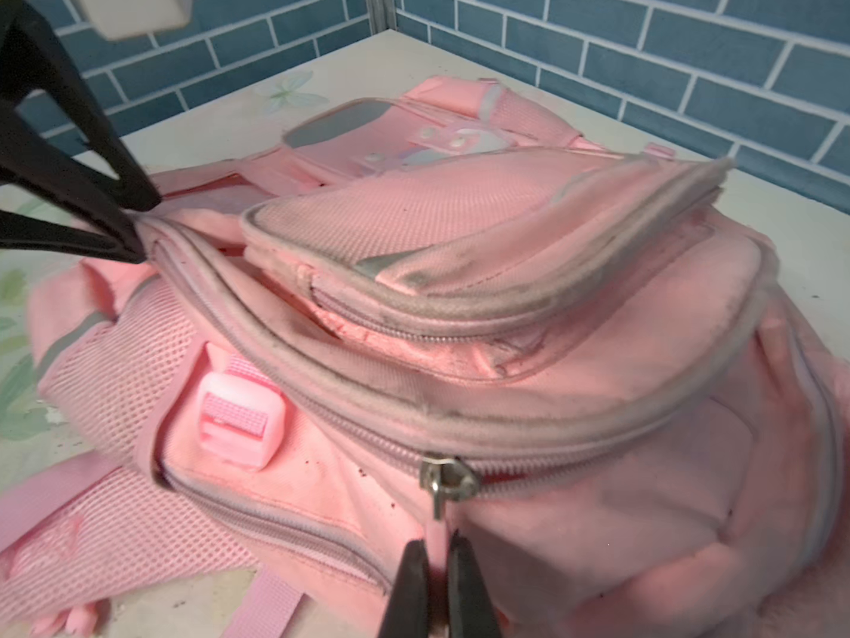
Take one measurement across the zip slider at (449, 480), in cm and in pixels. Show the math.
Physical size: about 1.2 cm
Opposite edges: (427, 490), (473, 471)
Size in pixels = sqrt((473 - 427)^2 + (490 - 471)^2) = 50 px
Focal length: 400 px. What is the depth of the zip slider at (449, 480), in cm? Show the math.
Distance = focal length * physical size / size in pixels = 400 * 1.2 / 50 = 9.6 cm
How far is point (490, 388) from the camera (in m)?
0.112
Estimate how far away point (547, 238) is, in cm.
13.7
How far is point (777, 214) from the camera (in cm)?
34.0
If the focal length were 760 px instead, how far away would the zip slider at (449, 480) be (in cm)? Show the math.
Distance = focal length * physical size / size in pixels = 760 * 1.2 / 50 = 18.2 cm
